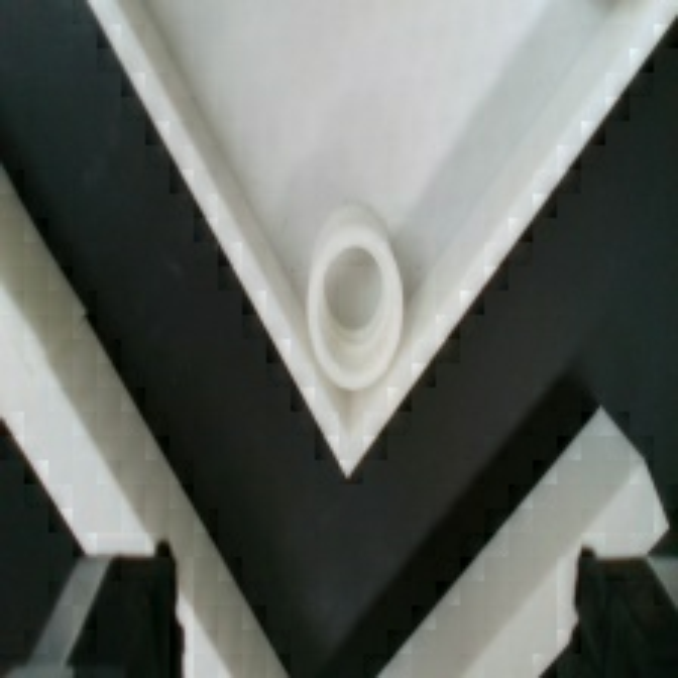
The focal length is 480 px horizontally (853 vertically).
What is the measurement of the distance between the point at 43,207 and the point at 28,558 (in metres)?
0.09

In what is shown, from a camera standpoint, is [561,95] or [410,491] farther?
[410,491]

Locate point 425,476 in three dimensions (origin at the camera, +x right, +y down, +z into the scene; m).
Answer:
(0.035, 0.034, 0.204)

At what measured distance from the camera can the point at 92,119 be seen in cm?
17.7

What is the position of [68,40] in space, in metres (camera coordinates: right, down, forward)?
(-0.099, -0.059, 0.172)

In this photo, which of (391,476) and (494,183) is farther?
(391,476)

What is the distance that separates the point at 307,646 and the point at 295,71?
140 millimetres

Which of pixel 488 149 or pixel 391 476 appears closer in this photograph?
pixel 488 149

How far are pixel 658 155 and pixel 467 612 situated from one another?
0.411 ft

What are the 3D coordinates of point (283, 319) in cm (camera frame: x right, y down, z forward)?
(-2.1, -0.3, 16.2)

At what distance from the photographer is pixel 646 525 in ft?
0.58

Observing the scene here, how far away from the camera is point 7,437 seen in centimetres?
19.5

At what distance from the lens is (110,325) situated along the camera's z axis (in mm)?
191

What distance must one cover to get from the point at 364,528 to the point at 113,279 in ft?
0.38

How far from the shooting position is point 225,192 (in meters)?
0.16

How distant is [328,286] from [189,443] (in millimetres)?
70

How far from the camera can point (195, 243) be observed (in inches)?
7.32

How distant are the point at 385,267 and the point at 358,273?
2.5 cm

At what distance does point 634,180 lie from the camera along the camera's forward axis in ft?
0.61

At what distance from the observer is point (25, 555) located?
20.5cm

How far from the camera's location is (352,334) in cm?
18.6
